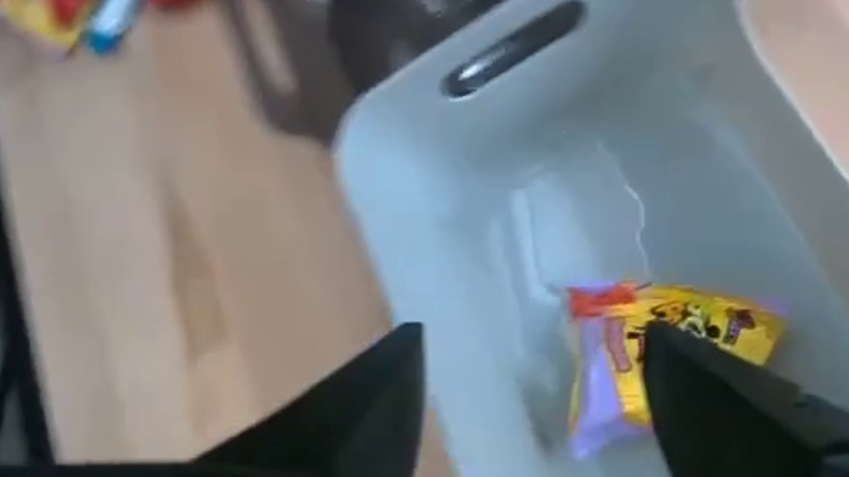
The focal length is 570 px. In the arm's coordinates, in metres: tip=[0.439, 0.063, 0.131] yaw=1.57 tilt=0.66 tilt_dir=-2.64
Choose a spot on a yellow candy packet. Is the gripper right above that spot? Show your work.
Yellow candy packet: at (614, 310)
Spot straight below the gripper: (620, 355)
Gap right in the image: about -0.002 m
Gap up in the image: about 0.016 m
Image right, in the arm's axes = (cos(yaw), sin(yaw)) = (cos(1.57), sin(1.57)) = (0.001, 1.000)
Image up, in the arm's axes = (-sin(yaw), cos(yaw)) = (-1.000, 0.001)
Move = gap right * image right + gap up * image up = -0.002 * (0.001, 1.000) + 0.016 * (-1.000, 0.001) = (-0.016, -0.002) m
New position = tip + move = (0.439, 0.063) + (-0.016, -0.002) = (0.423, 0.061) m
Length of the move = sqrt((-0.016)^2 + (-0.002)^2) = 0.016 m
Lined up (within 0.02 m)? 0.016 < 0.02, so yes
